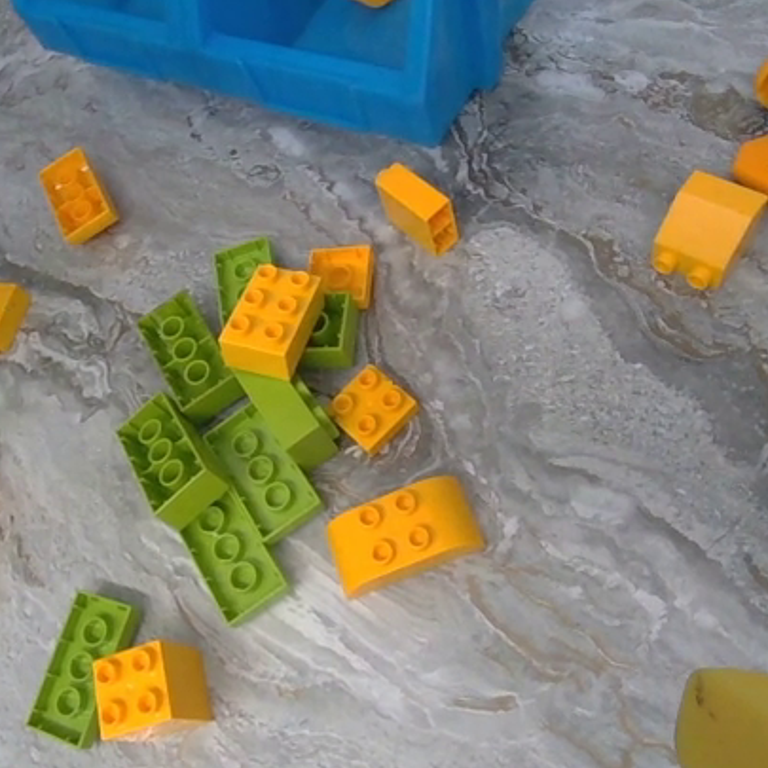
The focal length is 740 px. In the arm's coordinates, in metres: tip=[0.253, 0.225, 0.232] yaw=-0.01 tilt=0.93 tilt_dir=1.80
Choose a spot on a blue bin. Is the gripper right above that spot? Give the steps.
Blue bin: at (219, 23)
Going straight down, the gripper lands at: (504, 759)
Offset right in the image ≈ -0.098 m
Offset up in the image ≈ 0.367 m
Image right, in the arm's axes = (cos(yaw), sin(yaw)) = (cos(-0.01), sin(-0.01)) = (1.000, -0.010)
Image up, in the arm's axes = (-sin(yaw), cos(yaw)) = (0.010, 1.000)
Move = offset right * image right + offset up * image up = -0.098 * (1.000, -0.010) + 0.367 * (0.010, 1.000) = (-0.094, 0.368) m
Goal = tip + move = (0.253, 0.225) + (-0.094, 0.368) = (0.159, 0.593) m
Length of the move = sqrt((-0.094)^2 + 0.368^2) = 0.380 m
Lined up (within 0.02 m)? 0.380 >= 0.02, so no
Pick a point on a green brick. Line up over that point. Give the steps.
Green brick: at (99, 628)
Going straight down, the gripper lands at: (504, 759)
Offset right in the image ≈ -0.177 m
Offset up in the image ≈ 0.060 m
Image right, in the arm's axes = (cos(yaw), sin(yaw)) = (cos(-0.01), sin(-0.01)) = (1.000, -0.010)
Image up, in the arm's axes = (-sin(yaw), cos(yaw)) = (0.010, 1.000)
Move = offset right * image right + offset up * image up = -0.177 * (1.000, -0.010) + 0.060 * (0.010, 1.000) = (-0.176, 0.062) m
Goal = tip + move = (0.253, 0.225) + (-0.176, 0.062) = (0.077, 0.287) m
Length of the move = sqrt((-0.176)^2 + 0.062^2) = 0.187 m
Lined up before moving (within 0.02 m)? 0.187 >= 0.02, so no
